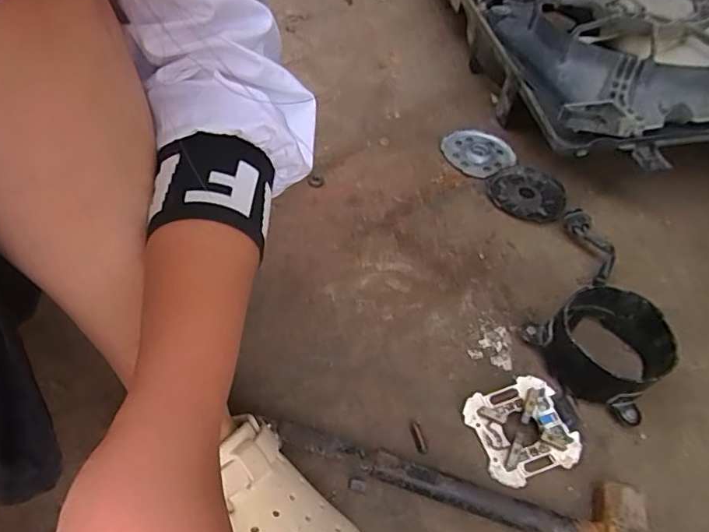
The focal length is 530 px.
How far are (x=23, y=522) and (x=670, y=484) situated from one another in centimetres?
57.9

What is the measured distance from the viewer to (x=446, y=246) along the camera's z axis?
68.8cm

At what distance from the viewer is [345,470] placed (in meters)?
0.48

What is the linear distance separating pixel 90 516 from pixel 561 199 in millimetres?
732

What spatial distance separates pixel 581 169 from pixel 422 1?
60.4cm

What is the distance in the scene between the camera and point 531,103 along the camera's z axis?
2.540 feet

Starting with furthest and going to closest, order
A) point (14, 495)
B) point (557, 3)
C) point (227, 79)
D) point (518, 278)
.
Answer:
point (557, 3), point (518, 278), point (14, 495), point (227, 79)

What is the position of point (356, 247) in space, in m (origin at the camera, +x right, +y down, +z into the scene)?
(-0.001, -0.023, 0.672)

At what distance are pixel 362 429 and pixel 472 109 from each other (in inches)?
23.81

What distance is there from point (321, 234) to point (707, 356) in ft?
1.49

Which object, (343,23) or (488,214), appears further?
(343,23)

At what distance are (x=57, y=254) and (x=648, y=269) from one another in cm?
67.8

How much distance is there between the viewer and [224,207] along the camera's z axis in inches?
10.19

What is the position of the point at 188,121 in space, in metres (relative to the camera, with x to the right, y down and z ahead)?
(-0.087, -0.075, 0.272)

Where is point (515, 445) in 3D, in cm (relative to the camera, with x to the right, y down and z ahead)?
(14.9, 16.9, 50.8)

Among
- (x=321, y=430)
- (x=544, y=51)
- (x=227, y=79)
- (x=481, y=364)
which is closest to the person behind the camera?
(x=227, y=79)

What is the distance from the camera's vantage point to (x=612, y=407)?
21.78 inches

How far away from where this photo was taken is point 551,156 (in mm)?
794

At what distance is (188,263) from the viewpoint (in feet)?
0.79

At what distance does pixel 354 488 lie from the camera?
1.556 ft

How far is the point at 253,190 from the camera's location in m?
0.28

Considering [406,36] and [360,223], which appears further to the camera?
[406,36]

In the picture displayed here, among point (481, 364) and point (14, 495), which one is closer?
point (14, 495)
